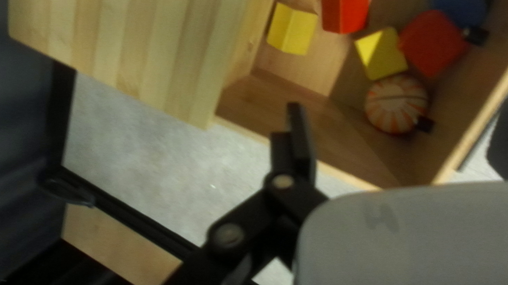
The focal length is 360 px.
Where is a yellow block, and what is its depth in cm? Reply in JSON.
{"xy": [292, 28], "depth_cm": 33.5}
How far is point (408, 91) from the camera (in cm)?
32.7
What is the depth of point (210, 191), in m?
0.484
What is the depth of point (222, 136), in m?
0.447
